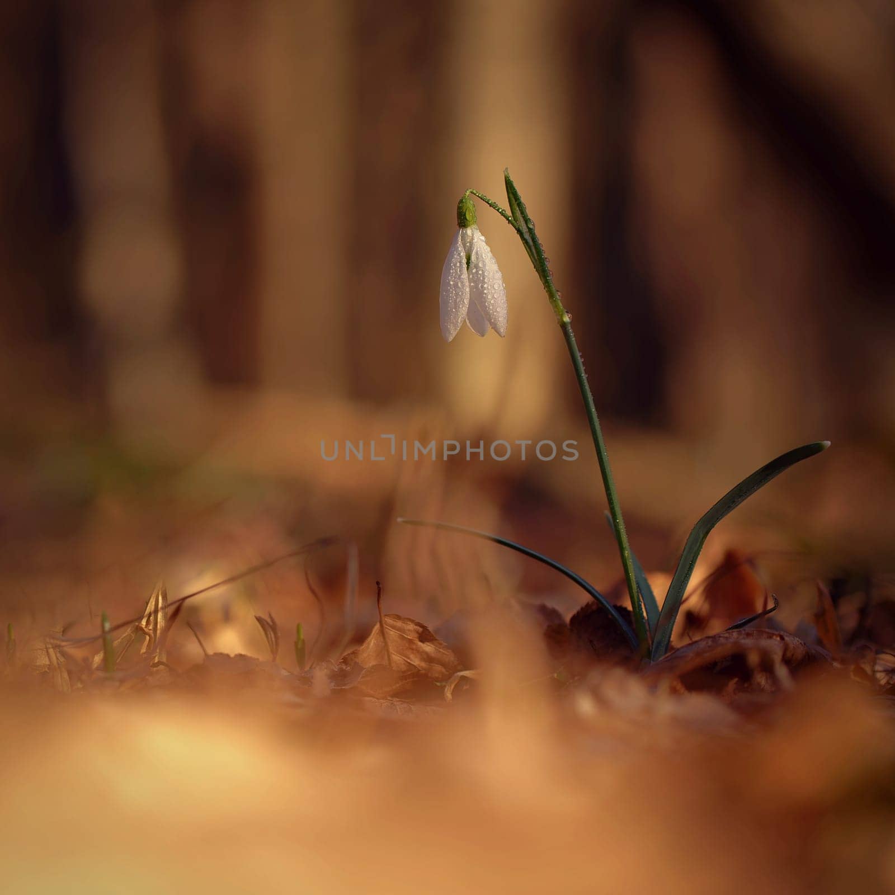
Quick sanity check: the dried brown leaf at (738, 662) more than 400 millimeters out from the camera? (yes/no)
No
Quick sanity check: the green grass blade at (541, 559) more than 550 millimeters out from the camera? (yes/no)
No
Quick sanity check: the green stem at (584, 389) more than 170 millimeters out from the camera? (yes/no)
Yes
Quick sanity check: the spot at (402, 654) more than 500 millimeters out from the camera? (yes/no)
No
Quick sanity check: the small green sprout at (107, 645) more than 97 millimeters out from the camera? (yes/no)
Yes
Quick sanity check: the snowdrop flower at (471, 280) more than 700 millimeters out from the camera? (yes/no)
No
